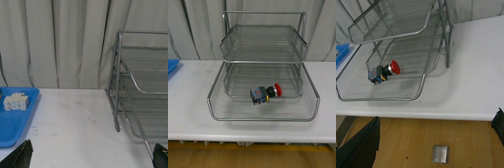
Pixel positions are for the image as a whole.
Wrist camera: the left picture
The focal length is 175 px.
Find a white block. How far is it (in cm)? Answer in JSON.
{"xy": [16, 102], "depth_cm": 57.8}
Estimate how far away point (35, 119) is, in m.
0.559
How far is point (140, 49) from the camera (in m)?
0.646
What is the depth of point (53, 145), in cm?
46.2
